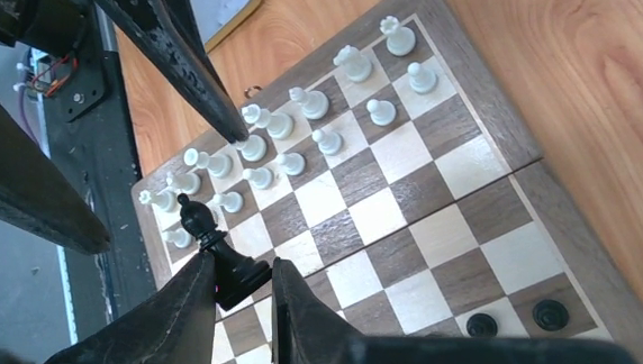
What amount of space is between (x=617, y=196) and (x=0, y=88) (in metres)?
0.659

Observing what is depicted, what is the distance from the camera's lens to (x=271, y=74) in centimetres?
39.6

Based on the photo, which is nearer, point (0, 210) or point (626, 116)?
point (0, 210)

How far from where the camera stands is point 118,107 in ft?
1.552

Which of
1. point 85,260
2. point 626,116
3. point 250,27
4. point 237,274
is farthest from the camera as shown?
point 85,260

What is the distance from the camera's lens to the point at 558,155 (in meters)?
0.297

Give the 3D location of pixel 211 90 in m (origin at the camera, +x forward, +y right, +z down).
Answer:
(0.121, -0.028, -0.023)

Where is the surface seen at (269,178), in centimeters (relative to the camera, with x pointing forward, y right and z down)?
(34.6, -3.9, -0.3)

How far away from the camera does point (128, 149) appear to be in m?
0.458

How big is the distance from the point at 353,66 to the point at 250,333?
0.196 metres

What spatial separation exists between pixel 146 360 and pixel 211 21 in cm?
40.3

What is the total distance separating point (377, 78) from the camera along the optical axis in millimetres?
327

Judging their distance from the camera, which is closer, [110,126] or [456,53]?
[456,53]

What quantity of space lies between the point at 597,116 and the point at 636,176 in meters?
0.039

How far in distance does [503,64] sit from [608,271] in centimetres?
13.7

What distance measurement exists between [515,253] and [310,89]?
0.171 m

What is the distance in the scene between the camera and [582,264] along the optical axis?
25.9 centimetres

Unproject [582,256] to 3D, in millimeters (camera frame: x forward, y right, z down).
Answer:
(260, 132, 39)

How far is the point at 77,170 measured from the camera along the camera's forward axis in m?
0.482

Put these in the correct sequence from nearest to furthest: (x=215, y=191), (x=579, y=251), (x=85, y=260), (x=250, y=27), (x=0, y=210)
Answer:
(x=0, y=210)
(x=579, y=251)
(x=215, y=191)
(x=250, y=27)
(x=85, y=260)

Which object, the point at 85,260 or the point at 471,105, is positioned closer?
the point at 471,105

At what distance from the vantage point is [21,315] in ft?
1.604

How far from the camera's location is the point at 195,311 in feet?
0.339
